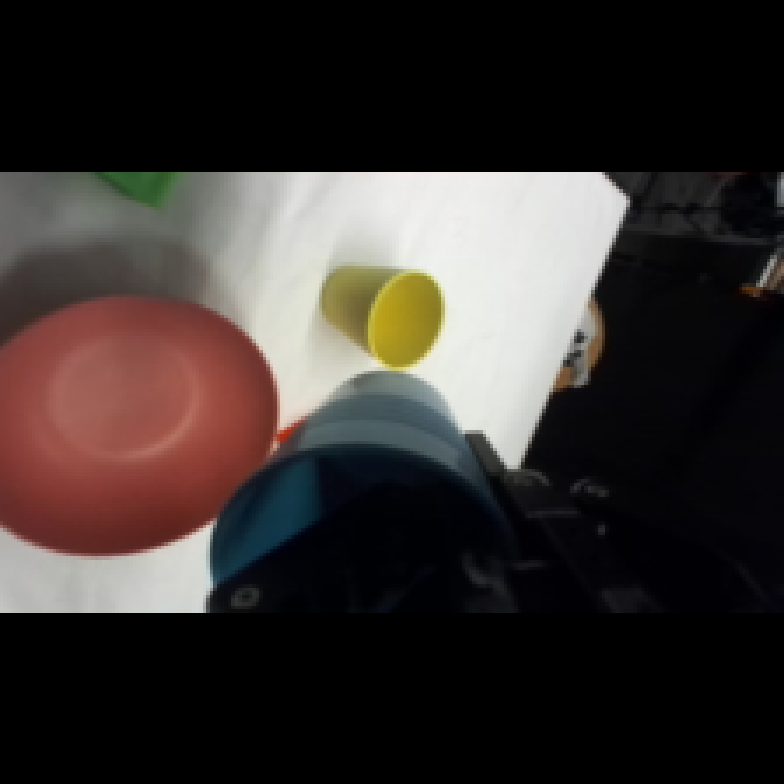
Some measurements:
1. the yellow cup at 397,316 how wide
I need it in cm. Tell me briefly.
To grasp the yellow cup at 397,316, the gripper must open about 9.8 cm.
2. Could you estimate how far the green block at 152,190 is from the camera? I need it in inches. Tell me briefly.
The z-distance from the camera to the green block at 152,190 is 8.8 in.
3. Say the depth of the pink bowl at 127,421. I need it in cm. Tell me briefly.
The camera sees the pink bowl at 127,421 at a depth of 30.3 cm.
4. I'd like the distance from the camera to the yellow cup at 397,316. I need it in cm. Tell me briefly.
The yellow cup at 397,316 sits 38.8 cm from the camera.
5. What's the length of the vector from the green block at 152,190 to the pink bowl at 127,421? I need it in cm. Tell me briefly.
distance from the green block at 152,190 to the pink bowl at 127,421 is roughly 16.2 cm
